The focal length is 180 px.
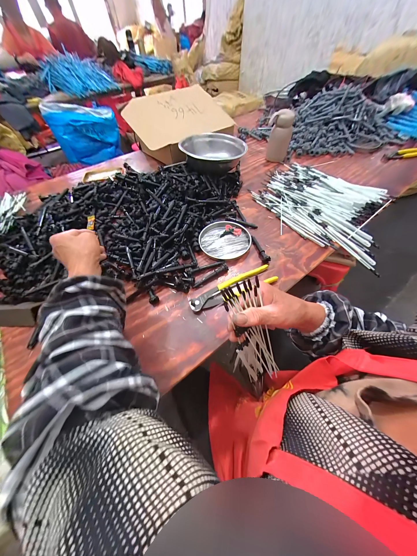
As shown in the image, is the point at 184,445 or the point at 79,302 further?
the point at 79,302

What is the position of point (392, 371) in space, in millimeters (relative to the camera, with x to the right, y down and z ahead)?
(182, 93, 174)

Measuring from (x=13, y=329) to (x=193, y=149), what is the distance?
0.722 m

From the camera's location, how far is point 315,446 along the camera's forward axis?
146mm

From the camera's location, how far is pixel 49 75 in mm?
1256

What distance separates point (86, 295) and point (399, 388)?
1.203ft

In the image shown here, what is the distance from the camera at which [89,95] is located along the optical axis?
1302 millimetres

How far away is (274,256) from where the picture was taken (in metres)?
0.443

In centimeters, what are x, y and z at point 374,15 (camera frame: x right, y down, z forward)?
(116.7, -184.9, 123.4)

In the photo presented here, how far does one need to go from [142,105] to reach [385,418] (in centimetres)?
101.9

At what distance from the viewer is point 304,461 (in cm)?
13.9

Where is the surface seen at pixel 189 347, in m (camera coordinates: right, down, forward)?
(-0.037, 0.134, 0.336)

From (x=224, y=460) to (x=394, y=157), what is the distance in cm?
110.9

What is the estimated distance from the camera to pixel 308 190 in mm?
513

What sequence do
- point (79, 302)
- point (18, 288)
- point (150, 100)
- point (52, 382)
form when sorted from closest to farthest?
point (52, 382) → point (79, 302) → point (18, 288) → point (150, 100)

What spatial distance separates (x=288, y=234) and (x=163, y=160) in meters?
0.567

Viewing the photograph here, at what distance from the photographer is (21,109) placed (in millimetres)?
1155

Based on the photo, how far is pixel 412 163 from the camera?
25.25 inches

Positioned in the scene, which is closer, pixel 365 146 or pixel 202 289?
pixel 202 289

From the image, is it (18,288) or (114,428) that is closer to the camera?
(114,428)

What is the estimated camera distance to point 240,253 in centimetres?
46.0

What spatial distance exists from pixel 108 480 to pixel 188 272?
332 mm

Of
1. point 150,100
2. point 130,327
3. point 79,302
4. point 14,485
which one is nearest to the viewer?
point 14,485
